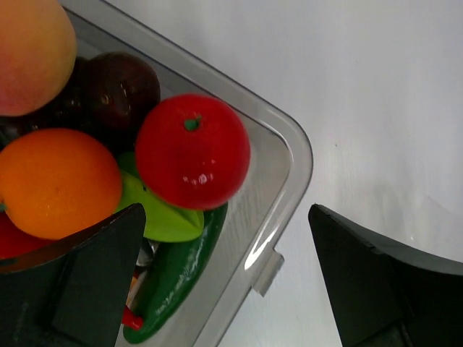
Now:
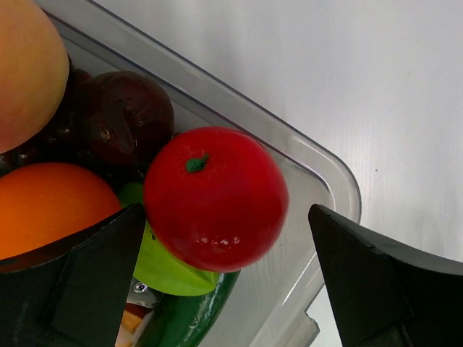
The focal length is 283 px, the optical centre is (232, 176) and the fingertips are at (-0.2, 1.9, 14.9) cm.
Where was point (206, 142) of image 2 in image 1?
[195, 106]
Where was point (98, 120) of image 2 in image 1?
[99, 88]
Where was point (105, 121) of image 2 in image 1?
[105, 88]
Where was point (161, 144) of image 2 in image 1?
[150, 109]
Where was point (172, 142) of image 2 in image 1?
[161, 106]
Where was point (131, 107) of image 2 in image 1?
[126, 77]
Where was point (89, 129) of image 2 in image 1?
[91, 97]
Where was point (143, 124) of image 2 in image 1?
[135, 91]
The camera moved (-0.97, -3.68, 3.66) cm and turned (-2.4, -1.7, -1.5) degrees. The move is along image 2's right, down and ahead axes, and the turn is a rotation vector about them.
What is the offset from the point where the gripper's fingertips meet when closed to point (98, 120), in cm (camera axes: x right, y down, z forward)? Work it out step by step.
Match in image 1: (99, 88)
Lens distortion: small
Without the rotation = (99, 88) rotated by (2.4, 1.7, 1.5) degrees = (110, 73)
Parallax in y = 73 - 120 = -47 px
Pixels from centre = 73 - 176 = -103 px
Depth = (focal length * move down - pixels from centre * move ahead) / parallax = (283 * (-3.68) - (-103) * 3.66) / (-47) = (-1041.44 - (-376.98)) / (-47) = -664.46 / (-47) = 14.1 cm
Right of the camera = (x - centre x) * depth / focal length = (98 - 232) * 14.1 / 283 = -6.7 cm
Down from the camera = (y - centre y) * depth / focal length = (120 - 176) * 14.1 / 283 = -2.8 cm
Offset = (right, down, depth) - fingertips = (-6.7, -2.8, 14.1) - (-0.2, 1.9, 14.9) = (-6.5, -4.7, -0.8) cm
Between the fingers? no
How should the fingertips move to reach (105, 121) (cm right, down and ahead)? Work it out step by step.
Match in image 1: (105, 88)
Lens distortion: small
Without the rotation = (105, 88) rotated by (2.4, 1.7, 1.5) degrees = (116, 73)
Parallax in y = 73 - 121 = -48 px
Pixels from centre = 73 - 176 = -103 px
Depth = (focal length * move down - pixels from centre * move ahead) / parallax = (283 * (-3.68) - (-103) * 3.66) / (-48) = (-1041.44 - (-376.98)) / (-48) = -664.46 / (-48) = 13.8 cm
Right of the camera = (x - centre x) * depth / focal length = (105 - 232) * 13.8 / 283 = -6.2 cm
Down from the camera = (y - centre y) * depth / focal length = (121 - 176) * 13.8 / 283 = -2.7 cm
Offset = (right, down, depth) - fingertips = (-6.2, -2.7, 13.8) - (-0.2, 1.9, 14.9) = (-6.0, -4.6, -1.1) cm
Between the fingers? no
